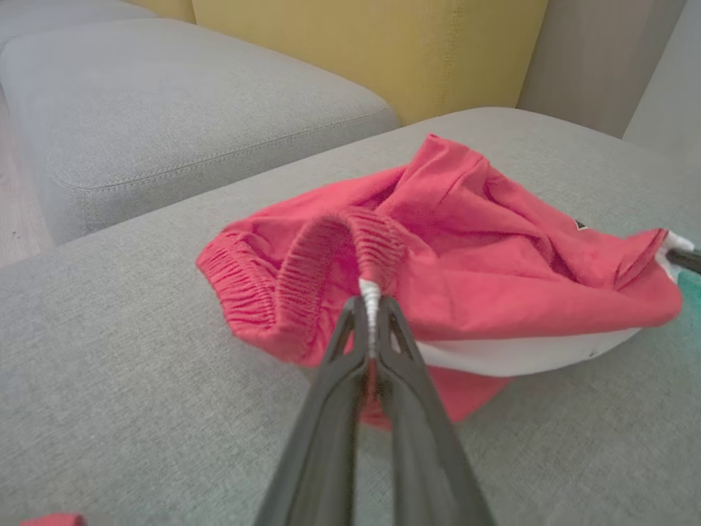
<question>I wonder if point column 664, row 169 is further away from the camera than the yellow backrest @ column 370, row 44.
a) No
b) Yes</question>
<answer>a</answer>
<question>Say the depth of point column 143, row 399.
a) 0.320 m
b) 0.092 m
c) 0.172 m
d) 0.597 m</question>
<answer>c</answer>
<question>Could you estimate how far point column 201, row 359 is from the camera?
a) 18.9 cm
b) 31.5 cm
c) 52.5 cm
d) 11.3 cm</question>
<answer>a</answer>
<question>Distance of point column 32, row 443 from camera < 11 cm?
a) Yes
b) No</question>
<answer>b</answer>
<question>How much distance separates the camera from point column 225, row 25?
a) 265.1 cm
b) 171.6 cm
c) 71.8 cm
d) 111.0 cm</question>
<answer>d</answer>
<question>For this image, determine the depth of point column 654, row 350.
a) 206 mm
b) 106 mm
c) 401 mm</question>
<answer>a</answer>
